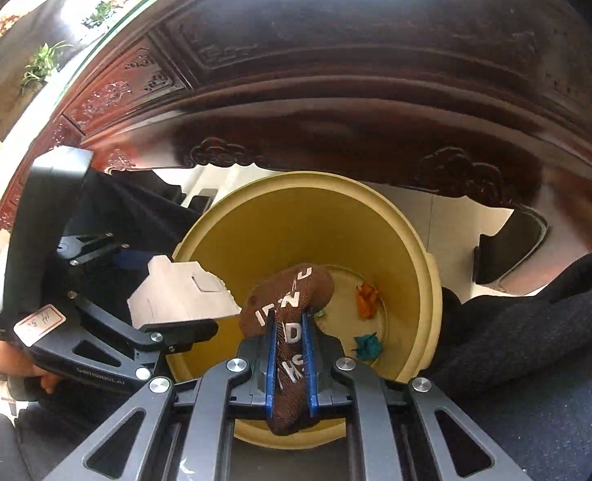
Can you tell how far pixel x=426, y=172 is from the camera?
Roughly 20.5cm

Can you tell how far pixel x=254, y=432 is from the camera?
Roughly 17.2cm

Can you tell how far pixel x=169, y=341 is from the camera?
Roughly 12.0cm

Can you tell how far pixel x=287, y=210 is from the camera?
Roughly 31.5cm

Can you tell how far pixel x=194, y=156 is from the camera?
Roughly 31.8cm

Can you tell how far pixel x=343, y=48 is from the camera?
Roughly 15.0cm

